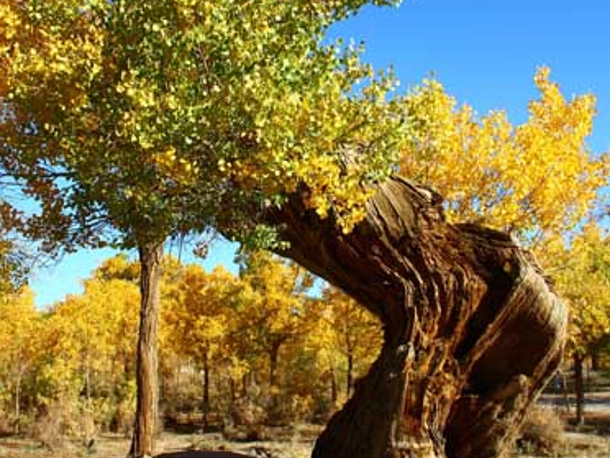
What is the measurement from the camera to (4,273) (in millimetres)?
12344

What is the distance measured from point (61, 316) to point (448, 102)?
20.9 m

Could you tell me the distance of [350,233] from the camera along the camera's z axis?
10.4m

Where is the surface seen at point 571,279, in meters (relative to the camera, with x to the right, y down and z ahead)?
(6.39, 1.21, 18.38)

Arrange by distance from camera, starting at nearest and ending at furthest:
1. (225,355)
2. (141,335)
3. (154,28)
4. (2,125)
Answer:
1. (154,28)
2. (2,125)
3. (141,335)
4. (225,355)

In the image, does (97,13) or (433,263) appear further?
(433,263)

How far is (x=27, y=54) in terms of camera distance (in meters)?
9.38

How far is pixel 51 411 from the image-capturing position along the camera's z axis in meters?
26.2

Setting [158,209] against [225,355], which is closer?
[158,209]

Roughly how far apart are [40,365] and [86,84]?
1016 inches

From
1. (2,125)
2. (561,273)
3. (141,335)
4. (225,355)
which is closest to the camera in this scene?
(2,125)

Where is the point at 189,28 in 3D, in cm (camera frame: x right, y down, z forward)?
(-125, -216, 814)

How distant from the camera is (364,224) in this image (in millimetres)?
10268

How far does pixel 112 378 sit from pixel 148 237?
27.2m

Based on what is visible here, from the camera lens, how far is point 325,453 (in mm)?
11616

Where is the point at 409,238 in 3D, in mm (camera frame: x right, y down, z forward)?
(1439, 132, 10545)

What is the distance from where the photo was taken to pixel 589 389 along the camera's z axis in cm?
4906

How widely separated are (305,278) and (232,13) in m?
22.6

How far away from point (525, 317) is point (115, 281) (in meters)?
29.0

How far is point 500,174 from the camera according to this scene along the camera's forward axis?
15.3 meters

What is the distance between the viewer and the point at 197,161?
863cm

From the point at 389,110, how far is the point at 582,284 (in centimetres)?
1268

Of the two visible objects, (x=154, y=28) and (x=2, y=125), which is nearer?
(x=154, y=28)
